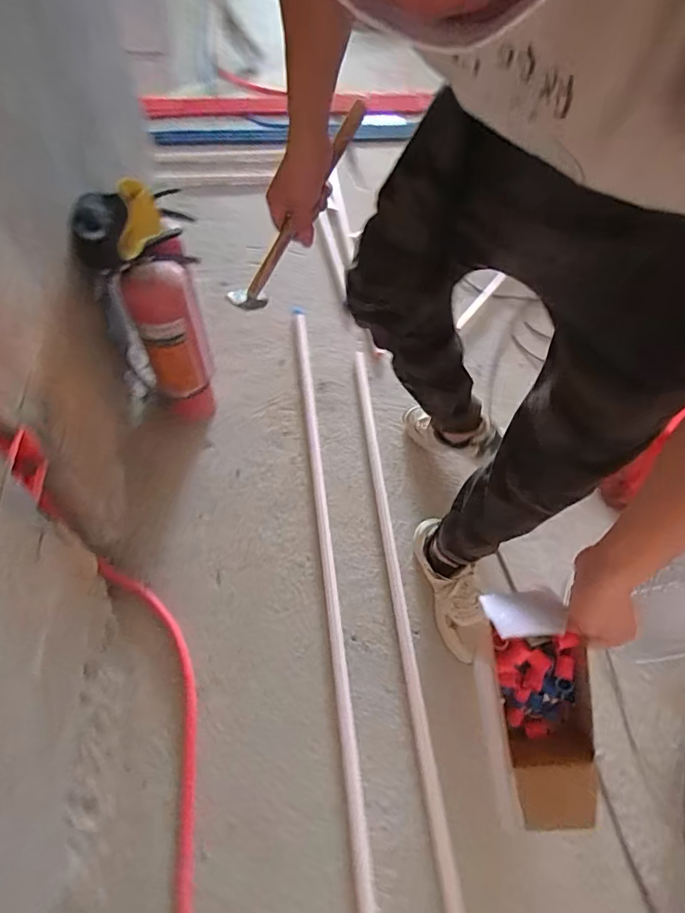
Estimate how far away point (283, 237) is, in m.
0.65
